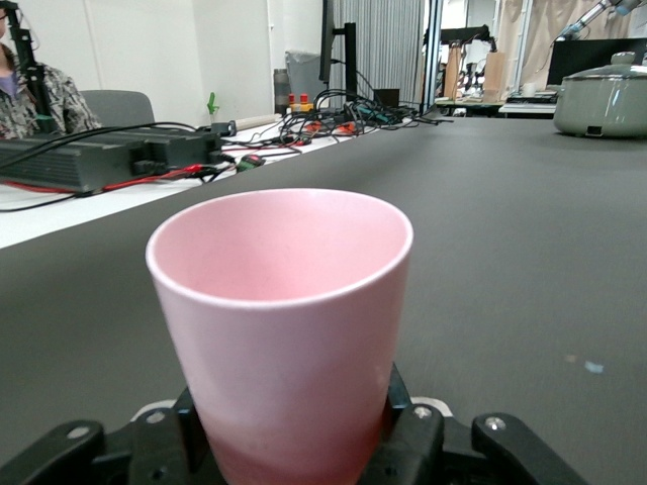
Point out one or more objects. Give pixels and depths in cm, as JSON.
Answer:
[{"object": "cup", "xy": [283, 334], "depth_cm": 7.9}]

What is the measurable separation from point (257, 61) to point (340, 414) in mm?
2789

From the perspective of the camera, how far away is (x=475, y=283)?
26.2 centimetres

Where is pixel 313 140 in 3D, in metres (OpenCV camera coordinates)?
(-0.034, -0.274, 1.016)

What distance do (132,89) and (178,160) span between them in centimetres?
207.6

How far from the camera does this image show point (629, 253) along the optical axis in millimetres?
306

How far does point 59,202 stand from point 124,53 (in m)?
2.185

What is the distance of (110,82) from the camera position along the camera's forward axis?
216.2 cm

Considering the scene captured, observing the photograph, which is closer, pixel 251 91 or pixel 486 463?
pixel 486 463

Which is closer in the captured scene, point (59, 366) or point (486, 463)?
point (486, 463)

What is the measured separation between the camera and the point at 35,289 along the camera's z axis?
0.857ft

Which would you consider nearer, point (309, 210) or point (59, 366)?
point (309, 210)

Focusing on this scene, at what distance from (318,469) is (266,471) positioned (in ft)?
0.047

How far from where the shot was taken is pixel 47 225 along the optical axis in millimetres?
397

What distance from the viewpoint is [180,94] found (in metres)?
2.588

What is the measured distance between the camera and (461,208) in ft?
1.380

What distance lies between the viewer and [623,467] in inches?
5.32

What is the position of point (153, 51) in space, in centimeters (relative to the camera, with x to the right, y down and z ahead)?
(-106.1, -119.5, 237.2)
